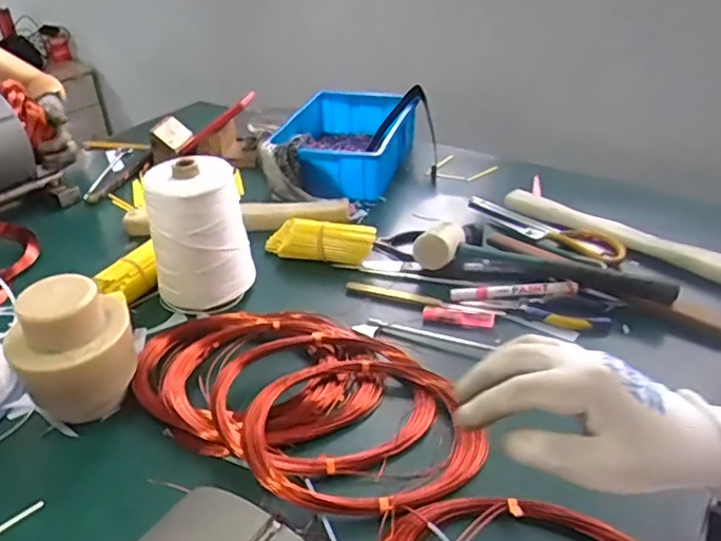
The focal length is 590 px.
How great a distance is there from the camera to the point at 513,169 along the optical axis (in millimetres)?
1047

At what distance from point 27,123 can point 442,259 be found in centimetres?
70.1

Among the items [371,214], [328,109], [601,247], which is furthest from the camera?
[328,109]

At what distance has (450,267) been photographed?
769mm

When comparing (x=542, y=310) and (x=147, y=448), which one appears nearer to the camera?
(x=147, y=448)

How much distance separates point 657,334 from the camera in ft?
2.232

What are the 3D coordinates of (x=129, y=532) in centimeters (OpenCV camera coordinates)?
(-18.4, 20.8, 46.1)

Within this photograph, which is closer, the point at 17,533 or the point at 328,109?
the point at 17,533

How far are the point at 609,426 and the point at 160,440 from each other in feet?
1.269

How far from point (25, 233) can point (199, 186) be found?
0.391 meters

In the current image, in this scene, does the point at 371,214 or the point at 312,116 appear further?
the point at 312,116

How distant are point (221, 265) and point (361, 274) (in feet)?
0.599

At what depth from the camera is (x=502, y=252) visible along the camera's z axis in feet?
2.447

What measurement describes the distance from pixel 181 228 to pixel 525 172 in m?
0.636

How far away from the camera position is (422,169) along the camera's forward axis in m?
1.124

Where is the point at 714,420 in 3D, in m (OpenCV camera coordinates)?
(0.194, 0.083, 0.345)

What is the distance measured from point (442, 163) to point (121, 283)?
649mm

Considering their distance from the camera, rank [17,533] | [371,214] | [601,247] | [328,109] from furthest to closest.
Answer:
[328,109] → [371,214] → [601,247] → [17,533]

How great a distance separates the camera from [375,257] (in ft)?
2.629

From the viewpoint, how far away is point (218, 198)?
2.135ft

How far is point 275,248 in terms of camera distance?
2.671 ft

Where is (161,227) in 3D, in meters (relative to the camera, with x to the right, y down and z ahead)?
(-0.222, -0.048, 0.645)

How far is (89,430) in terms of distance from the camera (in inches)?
21.80
